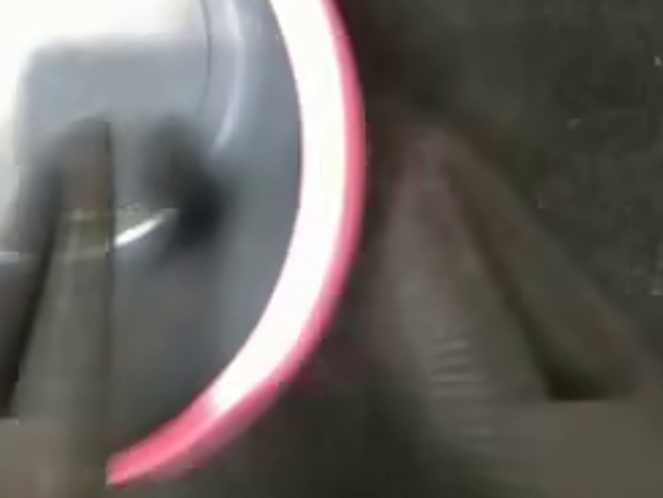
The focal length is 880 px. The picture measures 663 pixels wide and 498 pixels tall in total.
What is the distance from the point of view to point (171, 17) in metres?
0.12

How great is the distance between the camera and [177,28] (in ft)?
0.41

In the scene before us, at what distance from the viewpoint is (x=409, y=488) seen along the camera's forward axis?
0.541ft

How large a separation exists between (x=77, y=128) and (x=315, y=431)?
0.07 metres

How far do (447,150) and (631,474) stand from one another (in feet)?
0.23

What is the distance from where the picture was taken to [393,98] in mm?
140

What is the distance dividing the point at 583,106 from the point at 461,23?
24 millimetres

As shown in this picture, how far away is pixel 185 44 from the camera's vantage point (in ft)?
0.41

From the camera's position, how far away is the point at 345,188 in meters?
0.09

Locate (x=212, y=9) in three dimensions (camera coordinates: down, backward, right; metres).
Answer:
(-0.034, -0.123, -0.017)

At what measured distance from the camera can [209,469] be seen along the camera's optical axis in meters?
0.16

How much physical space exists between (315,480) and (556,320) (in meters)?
0.08

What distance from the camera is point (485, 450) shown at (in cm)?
8.5

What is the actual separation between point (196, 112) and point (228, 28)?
0.01 meters

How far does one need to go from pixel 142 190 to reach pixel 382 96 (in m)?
0.04

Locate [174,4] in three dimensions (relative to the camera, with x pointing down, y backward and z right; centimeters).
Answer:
(-3.5, -12.2, -2.3)

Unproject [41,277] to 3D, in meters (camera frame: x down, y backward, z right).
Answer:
(0.003, -0.097, -0.033)

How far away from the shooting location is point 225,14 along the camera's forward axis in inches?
4.84
